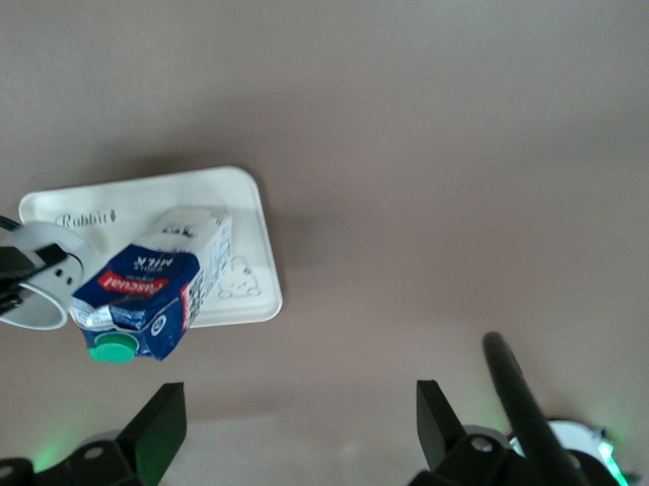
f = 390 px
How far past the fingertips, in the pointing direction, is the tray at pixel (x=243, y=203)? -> That'd be 32.3 centimetres.
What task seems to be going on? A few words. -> Moving a cup with a gripper
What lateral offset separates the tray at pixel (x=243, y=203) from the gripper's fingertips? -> Roughly 8.7 centimetres to the left for the tray at pixel (x=243, y=203).
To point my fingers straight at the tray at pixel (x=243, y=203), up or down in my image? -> That's a move up.
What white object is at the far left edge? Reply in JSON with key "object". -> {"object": "cup"}
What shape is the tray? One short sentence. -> The tray is a rectangle with rounded corners.
